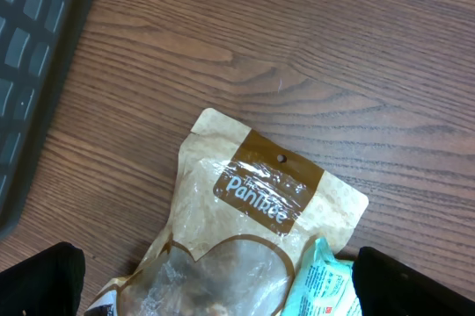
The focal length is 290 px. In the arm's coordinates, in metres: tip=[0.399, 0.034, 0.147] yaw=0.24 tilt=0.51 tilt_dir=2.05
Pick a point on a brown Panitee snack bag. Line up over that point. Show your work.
Brown Panitee snack bag: pixel (259, 202)
Going straight down, the gripper lands at: (235, 208)
Error right in the picture ≈ 0.018 m
Error up in the picture ≈ 0.006 m
Picture right, in the arm's axes = (cos(yaw), sin(yaw)) = (cos(0.24), sin(0.24)) = (0.971, 0.238)
Picture up, in the arm's axes = (-sin(yaw), cos(yaw)) = (-0.238, 0.971)
Move = error right * picture right + error up * picture up = 0.018 * (0.971, 0.238) + 0.006 * (-0.238, 0.971) = (0.016, 0.010) m
New position = tip + move = (0.399, 0.034) + (0.016, 0.010) = (0.415, 0.044) m
Distance to move = sqrt(0.016^2 + 0.010^2) = 0.019 m
Lined up before moving (within 0.02 m)? 0.019 < 0.02, so yes
